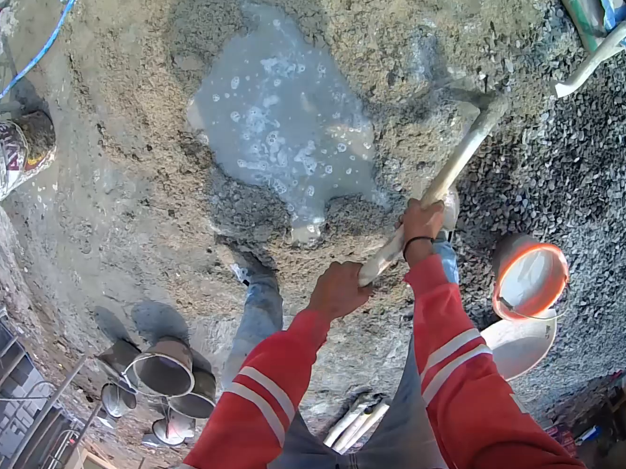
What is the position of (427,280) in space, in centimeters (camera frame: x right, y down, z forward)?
(17.5, 7.1, 41.6)

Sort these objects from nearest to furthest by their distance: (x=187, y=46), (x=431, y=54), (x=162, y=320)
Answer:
(x=187, y=46) → (x=431, y=54) → (x=162, y=320)

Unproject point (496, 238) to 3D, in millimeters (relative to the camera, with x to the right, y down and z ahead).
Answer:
(656, 21, 885)

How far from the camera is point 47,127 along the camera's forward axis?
76.3 centimetres

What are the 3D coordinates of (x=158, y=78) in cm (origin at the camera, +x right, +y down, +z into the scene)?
(-41.1, -41.6, 61.2)

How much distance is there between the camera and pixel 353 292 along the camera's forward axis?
0.480 meters

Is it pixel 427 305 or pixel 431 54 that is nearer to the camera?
pixel 427 305

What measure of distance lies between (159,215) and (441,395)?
101.9 centimetres

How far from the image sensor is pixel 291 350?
0.383 m

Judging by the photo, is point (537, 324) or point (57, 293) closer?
point (537, 324)

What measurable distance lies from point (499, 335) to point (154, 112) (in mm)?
1595

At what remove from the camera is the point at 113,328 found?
4.257ft

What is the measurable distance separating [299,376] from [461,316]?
25.0 cm

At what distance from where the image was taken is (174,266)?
42.48 inches

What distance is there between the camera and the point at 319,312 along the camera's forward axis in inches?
17.21

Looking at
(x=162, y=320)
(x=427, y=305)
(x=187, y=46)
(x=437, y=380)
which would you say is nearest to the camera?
(x=437, y=380)

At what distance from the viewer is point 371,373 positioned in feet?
4.307

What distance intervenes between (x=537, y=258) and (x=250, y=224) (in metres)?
0.888

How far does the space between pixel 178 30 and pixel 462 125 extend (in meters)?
0.794

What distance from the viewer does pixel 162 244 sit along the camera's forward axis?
3.377 ft

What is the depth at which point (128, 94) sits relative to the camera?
2.481 ft

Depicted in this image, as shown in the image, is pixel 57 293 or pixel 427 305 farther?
pixel 57 293

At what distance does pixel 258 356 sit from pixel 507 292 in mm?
795
